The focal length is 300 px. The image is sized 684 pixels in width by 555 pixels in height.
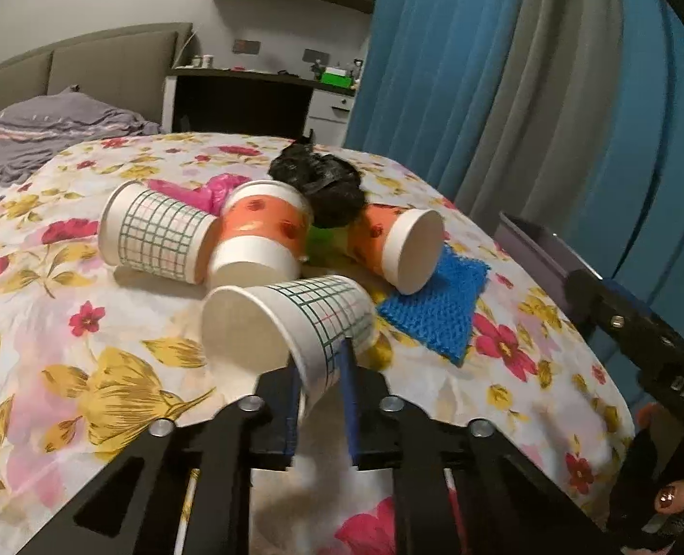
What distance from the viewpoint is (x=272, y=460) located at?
0.207 ft

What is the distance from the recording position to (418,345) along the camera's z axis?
0.213 metres

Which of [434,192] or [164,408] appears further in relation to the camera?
[434,192]

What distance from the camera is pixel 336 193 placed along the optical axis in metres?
0.209

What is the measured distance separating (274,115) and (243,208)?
1.436 metres

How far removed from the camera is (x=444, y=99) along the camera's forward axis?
723 millimetres

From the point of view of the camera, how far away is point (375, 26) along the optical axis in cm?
102.5

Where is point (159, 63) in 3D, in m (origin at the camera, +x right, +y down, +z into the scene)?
(-0.944, -1.154, 1.029)

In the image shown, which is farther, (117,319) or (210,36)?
(210,36)

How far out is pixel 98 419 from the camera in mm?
99

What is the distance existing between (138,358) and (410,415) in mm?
151

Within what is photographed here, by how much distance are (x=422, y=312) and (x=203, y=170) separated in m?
0.352

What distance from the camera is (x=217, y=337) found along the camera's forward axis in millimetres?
135

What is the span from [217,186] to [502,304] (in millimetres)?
318

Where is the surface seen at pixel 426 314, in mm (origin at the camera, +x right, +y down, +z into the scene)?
(69, 30, 231)

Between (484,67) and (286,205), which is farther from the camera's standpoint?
(484,67)

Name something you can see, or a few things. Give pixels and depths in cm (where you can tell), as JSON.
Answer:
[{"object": "pink bag", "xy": [214, 188], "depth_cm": 23.6}, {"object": "black bag", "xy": [320, 180], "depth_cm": 20.5}, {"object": "floral tablecloth", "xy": [35, 326]}, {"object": "blue mesh net", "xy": [441, 306]}]

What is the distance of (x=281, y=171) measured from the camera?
8.60 inches
